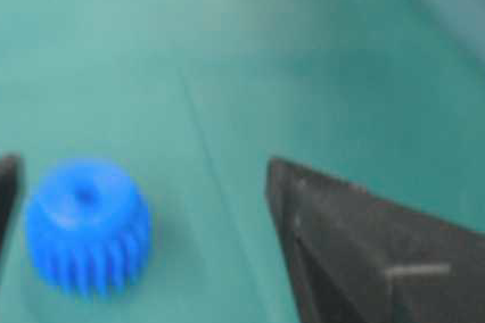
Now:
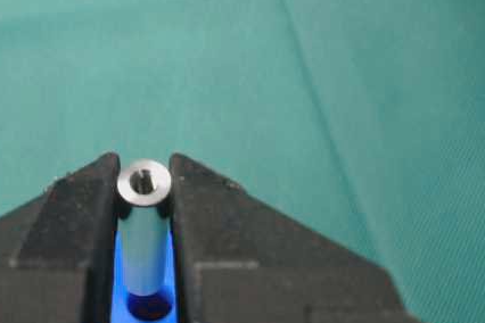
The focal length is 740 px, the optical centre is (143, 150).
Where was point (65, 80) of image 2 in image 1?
[44, 115]
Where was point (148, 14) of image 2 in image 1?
[99, 83]
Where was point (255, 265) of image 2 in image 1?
on the gripper
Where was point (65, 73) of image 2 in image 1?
[44, 112]
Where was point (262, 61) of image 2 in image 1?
[169, 109]
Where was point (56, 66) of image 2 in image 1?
[38, 108]
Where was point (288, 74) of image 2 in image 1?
[184, 116]
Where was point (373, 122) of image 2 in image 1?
[235, 141]
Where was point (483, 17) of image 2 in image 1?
[307, 91]
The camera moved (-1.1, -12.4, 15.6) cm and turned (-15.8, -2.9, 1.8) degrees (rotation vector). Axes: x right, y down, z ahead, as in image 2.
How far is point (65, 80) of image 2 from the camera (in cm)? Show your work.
Same point in image 1: (44, 115)
Lens distortion: small
With the camera's turn undone = (44, 115) rotated by (15.8, 2.9, -1.8) degrees = (74, -94)
Parallax in y = -94 − 80 = -174 px
Pixels from centre = -94 − 150 = -244 px
Depth = (focal length × move down − pixels from centre × move ahead) ÷ parallax = (740 × (-12.4) − (-244) × 15.6) ÷ (-174) = (-9176 − (-3806.4)) ÷ (-174) = -5369.6 ÷ (-174) = 30.9 cm
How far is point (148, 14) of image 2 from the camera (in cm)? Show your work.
Same point in image 1: (99, 83)
Lens distortion: small
With the camera's turn undone = (99, 83) rotated by (15.8, 2.9, -1.8) degrees = (129, -132)
Parallax in y = -132 − 14 = -146 px
Pixels from centre = -132 − 150 = -282 px
Depth = (focal length × move down − pixels from centre × move ahead) ÷ parallax = (740 × (-12.4) − (-282) × 15.6) ÷ (-146) = (-9176 − (-4399.2)) ÷ (-146) = -4776.8 ÷ (-146) = 32.7 cm
